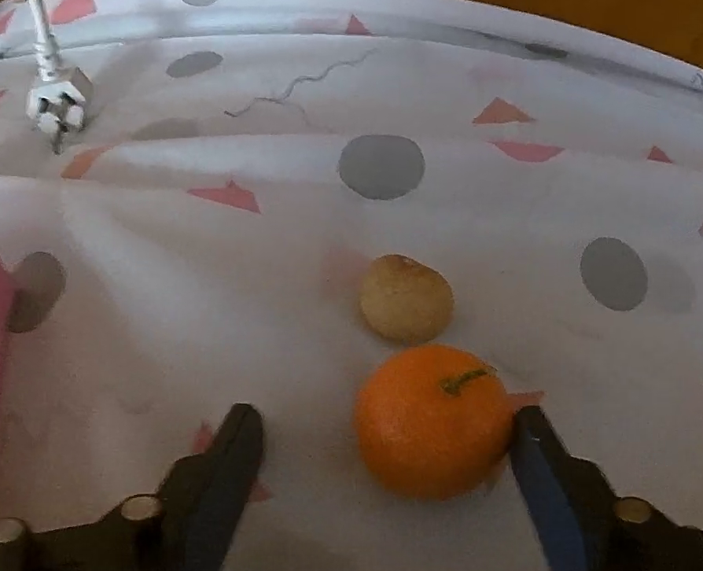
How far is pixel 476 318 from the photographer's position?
0.155 metres

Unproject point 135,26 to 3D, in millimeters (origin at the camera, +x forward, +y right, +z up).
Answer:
(243, -134, 156)

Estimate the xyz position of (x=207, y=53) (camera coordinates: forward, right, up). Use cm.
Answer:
(23.8, -8.2, 12.8)

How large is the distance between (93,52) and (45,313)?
19.2 centimetres

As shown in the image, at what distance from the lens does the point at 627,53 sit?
0.257 m

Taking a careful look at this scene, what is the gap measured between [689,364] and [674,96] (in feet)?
0.693

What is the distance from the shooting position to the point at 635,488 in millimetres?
122

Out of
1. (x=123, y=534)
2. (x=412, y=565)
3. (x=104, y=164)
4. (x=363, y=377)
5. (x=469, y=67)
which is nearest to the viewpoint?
(x=123, y=534)

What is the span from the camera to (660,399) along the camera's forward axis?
5.51 inches

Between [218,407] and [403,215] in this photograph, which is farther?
[403,215]

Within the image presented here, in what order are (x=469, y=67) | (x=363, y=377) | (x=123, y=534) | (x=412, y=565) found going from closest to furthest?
(x=123, y=534), (x=412, y=565), (x=363, y=377), (x=469, y=67)

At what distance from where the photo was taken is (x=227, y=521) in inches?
3.35

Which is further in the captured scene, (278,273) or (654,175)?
(654,175)

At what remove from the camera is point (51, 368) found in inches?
5.02

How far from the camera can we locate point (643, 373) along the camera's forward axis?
0.145 metres

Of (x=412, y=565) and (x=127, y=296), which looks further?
(x=127, y=296)

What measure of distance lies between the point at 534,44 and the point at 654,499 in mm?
266

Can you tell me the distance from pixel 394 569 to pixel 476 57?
0.790ft

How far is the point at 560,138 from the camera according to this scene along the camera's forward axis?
21.0 cm

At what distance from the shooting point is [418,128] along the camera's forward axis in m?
0.203

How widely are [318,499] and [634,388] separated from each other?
0.110 meters

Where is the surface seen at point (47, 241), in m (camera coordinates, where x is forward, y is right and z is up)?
(0.148, -0.109, 0.016)

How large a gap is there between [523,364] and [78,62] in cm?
28.6
